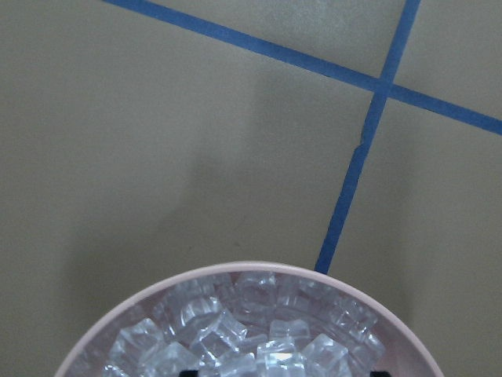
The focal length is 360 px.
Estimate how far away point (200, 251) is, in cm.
26.0
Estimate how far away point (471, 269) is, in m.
0.26
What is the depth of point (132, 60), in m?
0.26
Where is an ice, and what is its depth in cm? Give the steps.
Location: (325, 355)
Edge pixels: (305, 358), (348, 353)
Apparent size = √((348 − 305)² + (358 − 353)²) = 43 px
Physical size ≈ 2.4 cm
Depth = focal length × physical size ÷ apparent size = 360 × 2.4 ÷ 43 = 20.1 cm
